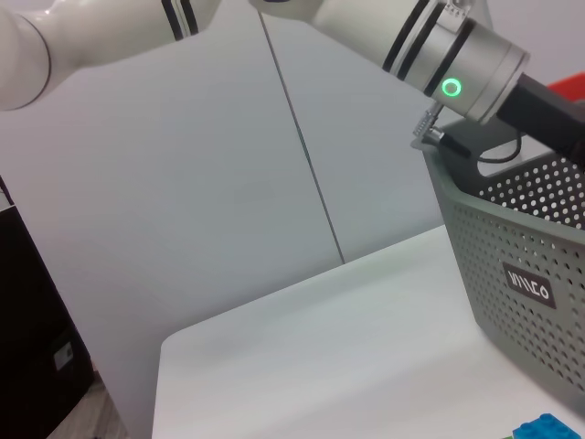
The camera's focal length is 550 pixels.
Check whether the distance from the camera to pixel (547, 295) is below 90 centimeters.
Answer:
yes
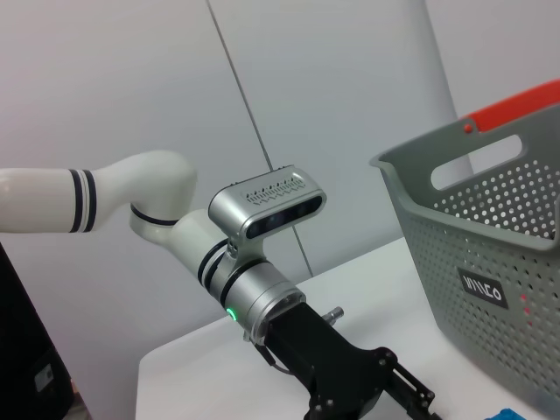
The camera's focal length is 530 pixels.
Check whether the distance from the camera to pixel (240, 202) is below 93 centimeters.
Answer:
yes
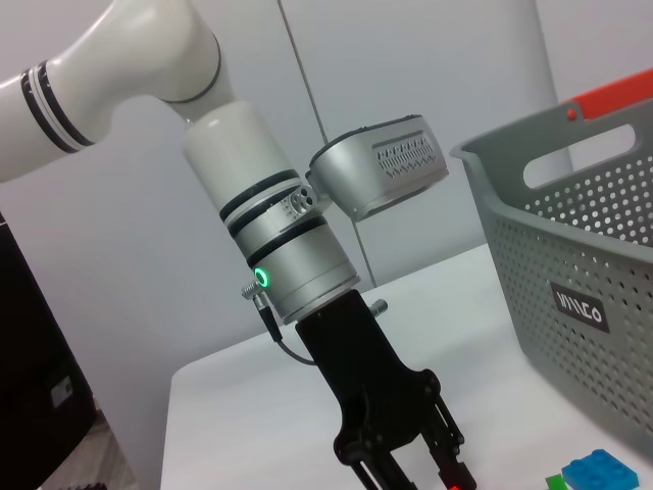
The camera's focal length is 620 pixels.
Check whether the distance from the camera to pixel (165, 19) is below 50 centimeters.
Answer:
yes
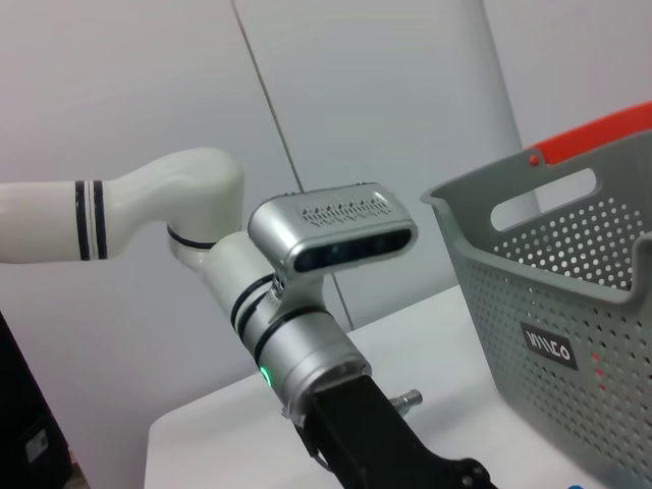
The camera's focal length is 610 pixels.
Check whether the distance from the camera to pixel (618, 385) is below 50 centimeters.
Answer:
yes
